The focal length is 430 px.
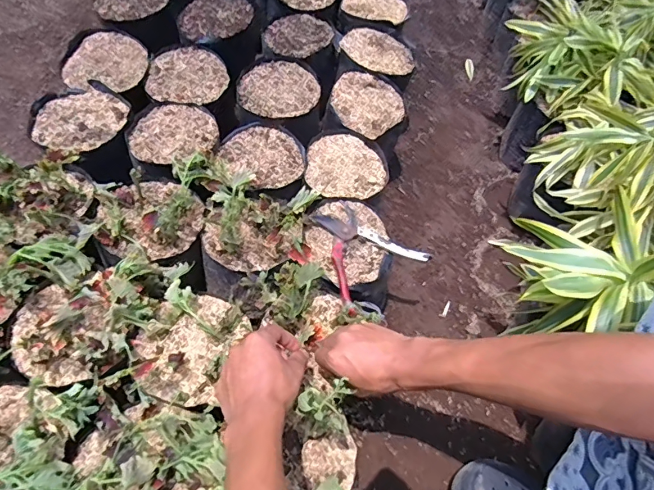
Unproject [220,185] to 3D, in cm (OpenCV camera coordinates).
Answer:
(-17.1, -9.6, 69.9)

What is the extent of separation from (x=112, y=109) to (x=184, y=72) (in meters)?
0.162

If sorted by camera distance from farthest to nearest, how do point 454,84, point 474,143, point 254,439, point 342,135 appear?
1. point 454,84
2. point 474,143
3. point 342,135
4. point 254,439

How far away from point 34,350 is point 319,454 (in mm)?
351

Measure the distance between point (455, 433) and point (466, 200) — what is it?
1.615ft

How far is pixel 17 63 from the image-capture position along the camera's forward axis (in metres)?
1.009

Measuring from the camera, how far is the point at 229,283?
25.76 inches

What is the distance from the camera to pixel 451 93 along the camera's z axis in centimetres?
112.3

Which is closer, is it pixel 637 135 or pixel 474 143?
pixel 637 135

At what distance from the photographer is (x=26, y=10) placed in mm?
1114

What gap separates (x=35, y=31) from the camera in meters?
1.068

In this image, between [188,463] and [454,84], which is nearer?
[188,463]

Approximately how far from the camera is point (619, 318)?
0.483 m

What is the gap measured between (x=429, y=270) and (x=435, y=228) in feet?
0.332

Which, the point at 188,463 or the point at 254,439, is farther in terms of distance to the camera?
the point at 188,463

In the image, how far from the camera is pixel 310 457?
48.8cm

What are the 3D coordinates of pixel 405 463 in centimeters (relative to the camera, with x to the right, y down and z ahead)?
(11.4, 31.9, 63.3)

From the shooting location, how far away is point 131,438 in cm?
49.4

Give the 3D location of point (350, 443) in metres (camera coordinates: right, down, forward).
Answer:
(0.027, 0.228, 0.499)

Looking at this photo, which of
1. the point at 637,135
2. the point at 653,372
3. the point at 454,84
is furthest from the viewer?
the point at 454,84

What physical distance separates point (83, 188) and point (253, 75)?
384 millimetres

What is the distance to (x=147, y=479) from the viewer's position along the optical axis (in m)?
0.439

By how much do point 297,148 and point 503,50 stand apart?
0.685m
